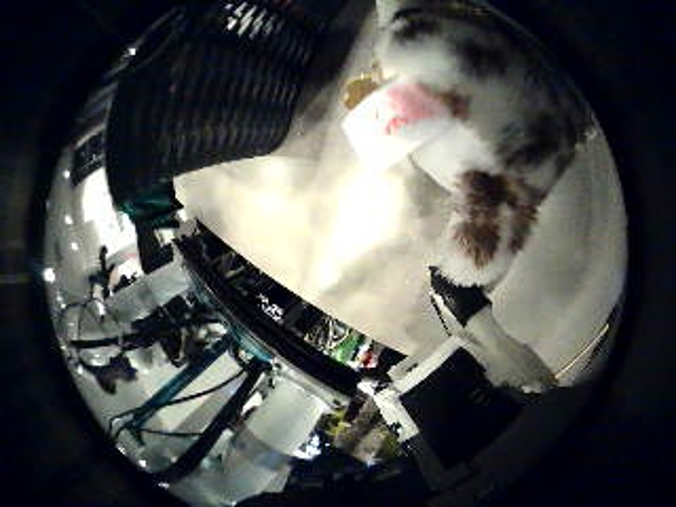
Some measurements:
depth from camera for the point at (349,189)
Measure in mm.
120 millimetres
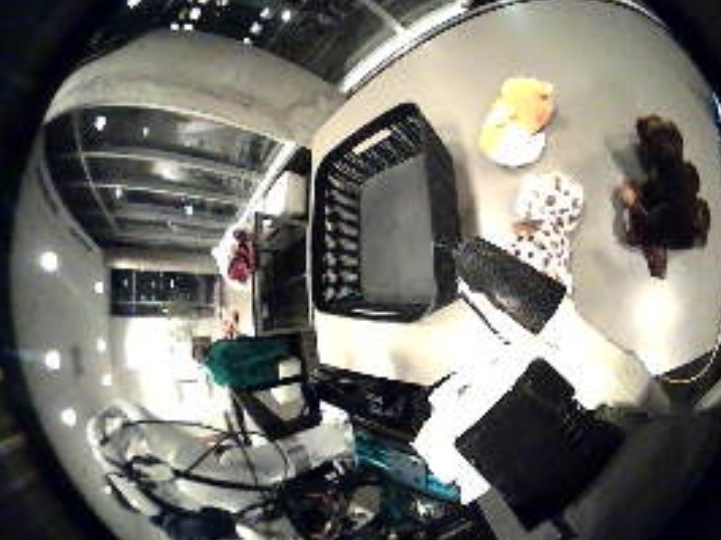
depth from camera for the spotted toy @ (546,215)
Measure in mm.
185 millimetres
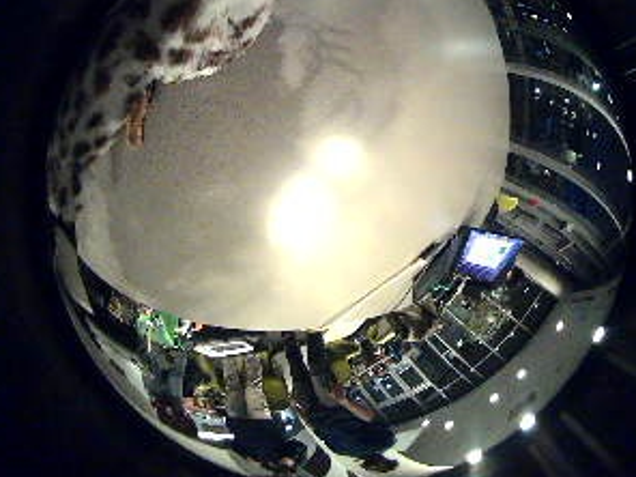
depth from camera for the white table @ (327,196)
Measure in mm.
141 millimetres
